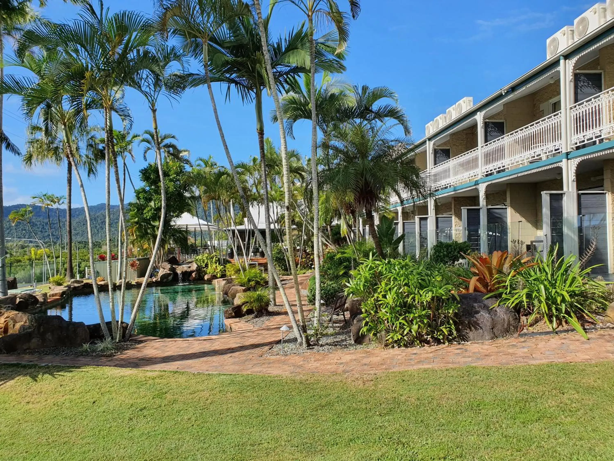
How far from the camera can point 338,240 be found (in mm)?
30281

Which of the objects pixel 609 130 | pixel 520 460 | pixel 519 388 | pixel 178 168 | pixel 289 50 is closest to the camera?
pixel 520 460

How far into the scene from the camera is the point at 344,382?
5164 millimetres

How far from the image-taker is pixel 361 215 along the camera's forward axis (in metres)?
16.0

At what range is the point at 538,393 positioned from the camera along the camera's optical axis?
423 centimetres

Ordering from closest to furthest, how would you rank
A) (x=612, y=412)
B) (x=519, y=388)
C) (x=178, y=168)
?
(x=612, y=412) < (x=519, y=388) < (x=178, y=168)

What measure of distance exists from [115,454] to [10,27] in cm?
1739

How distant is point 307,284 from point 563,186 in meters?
8.16

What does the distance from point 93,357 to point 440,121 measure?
1765cm

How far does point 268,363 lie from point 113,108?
6.03 metres

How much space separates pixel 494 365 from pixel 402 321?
1.57m

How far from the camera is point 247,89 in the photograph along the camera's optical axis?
28.9 feet

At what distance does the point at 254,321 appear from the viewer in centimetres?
1099

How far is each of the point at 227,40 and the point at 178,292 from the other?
587 inches

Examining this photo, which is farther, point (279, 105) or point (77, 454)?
point (279, 105)

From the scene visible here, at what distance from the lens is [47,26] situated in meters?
8.11

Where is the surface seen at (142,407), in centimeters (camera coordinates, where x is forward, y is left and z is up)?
(491, 177, -189)

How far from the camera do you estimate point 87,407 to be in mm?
5117

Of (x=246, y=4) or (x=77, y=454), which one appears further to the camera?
(x=246, y=4)

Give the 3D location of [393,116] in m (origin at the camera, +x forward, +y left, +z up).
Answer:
(14.03, -2.65, 3.50)

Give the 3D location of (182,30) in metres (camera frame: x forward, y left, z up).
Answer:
(7.61, 2.07, 3.32)

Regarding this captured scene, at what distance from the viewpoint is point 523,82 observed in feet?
46.7

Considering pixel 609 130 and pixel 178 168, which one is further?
pixel 178 168
